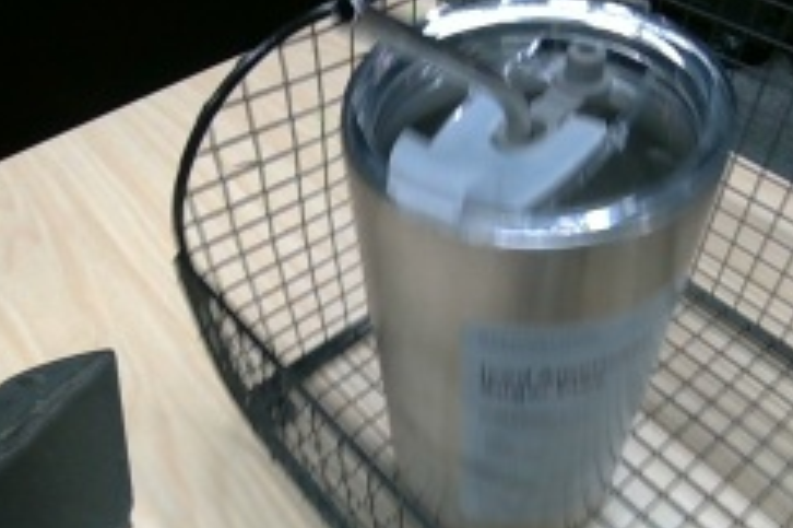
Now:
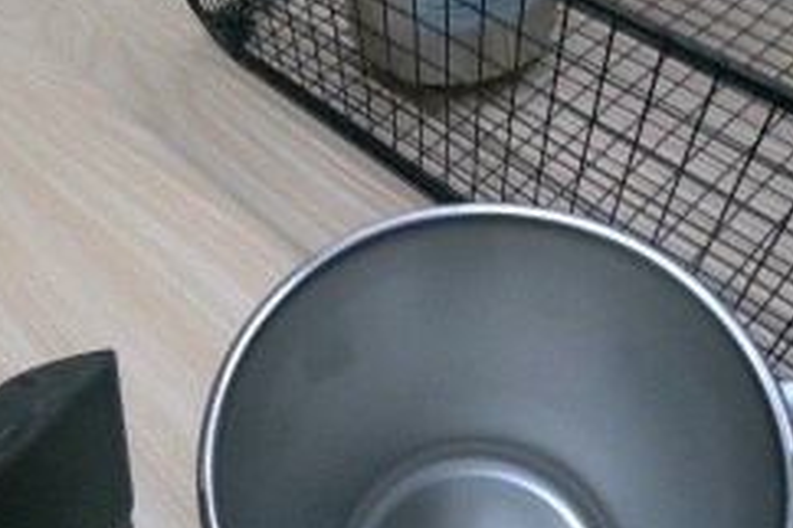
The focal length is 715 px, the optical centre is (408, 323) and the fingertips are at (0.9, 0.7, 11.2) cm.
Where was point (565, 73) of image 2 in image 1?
out of view
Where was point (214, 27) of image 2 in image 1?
[251, 409]
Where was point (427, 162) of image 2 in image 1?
out of view
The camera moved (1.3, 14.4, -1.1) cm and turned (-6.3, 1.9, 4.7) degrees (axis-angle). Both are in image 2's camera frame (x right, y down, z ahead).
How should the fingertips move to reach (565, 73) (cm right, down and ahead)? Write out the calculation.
Match in image 1: out of view, so can't triangulate
Depth by eye: about 28.8 cm
Right of the camera = (x - centre x) * depth / focal length = (565 - 408) * 28.8 / 715 = 6.3 cm
Down from the camera = (y - centre y) * depth / focal length = (73 - 323) * 28.8 / 715 = -10.1 cm
Offset = (right, down, depth) - fingertips = (6.3, -10.1, 28.8) - (0.9, 0.7, 11.2) = (5.4, -10.8, 17.6) cm
Between the fingers? no
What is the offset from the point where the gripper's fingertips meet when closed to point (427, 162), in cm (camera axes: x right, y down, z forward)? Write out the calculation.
Match in image 1: out of view, so can't triangulate
Depth by eye: about 27.2 cm
Right of the camera = (x - centre x) * depth / focal length = (427 - 408) * 27.2 / 715 = 0.7 cm
Down from the camera = (y - centre y) * depth / focal length = (162 - 323) * 27.2 / 715 = -6.1 cm
Offset = (right, down, depth) - fingertips = (0.7, -6.1, 27.2) - (0.9, 0.7, 11.2) = (-0.2, -6.8, 16.0) cm
Between the fingers? no
